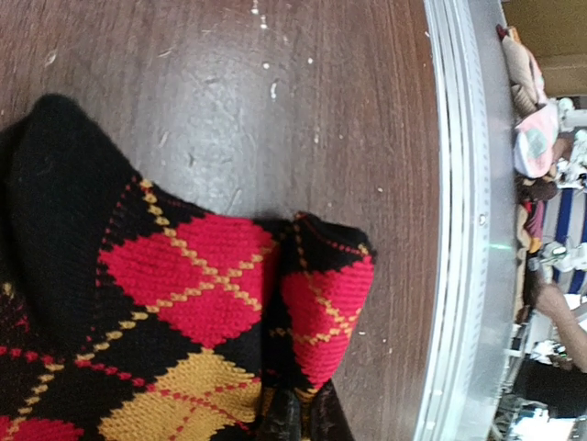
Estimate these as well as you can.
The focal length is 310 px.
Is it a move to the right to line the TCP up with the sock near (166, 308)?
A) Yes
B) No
B)
